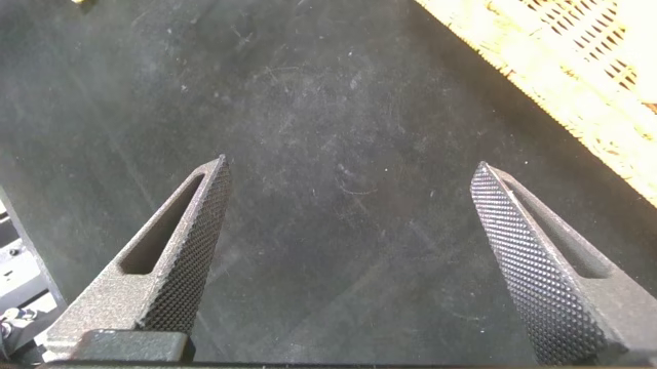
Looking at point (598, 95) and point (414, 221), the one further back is point (414, 221).
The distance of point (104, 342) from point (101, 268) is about 345 millimetres.
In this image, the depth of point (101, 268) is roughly 344 millimetres.
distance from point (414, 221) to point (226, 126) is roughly 193 millimetres
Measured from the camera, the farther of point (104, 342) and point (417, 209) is point (417, 209).
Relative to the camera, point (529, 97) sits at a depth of 253 millimetres.
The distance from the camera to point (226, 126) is 317 millimetres.
